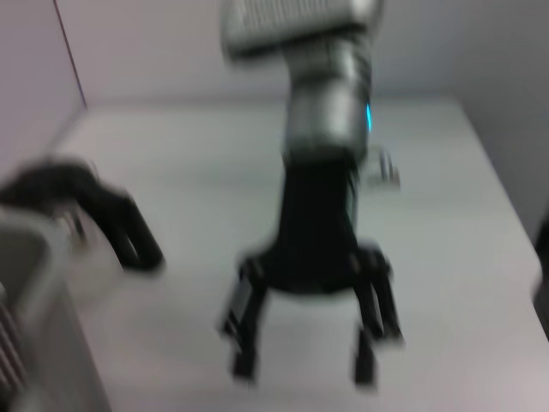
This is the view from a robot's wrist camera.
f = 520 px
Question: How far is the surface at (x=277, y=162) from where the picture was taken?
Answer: about 668 millimetres

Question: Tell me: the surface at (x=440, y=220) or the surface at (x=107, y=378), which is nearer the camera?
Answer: the surface at (x=107, y=378)

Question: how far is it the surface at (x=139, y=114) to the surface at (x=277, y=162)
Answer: about 264 millimetres

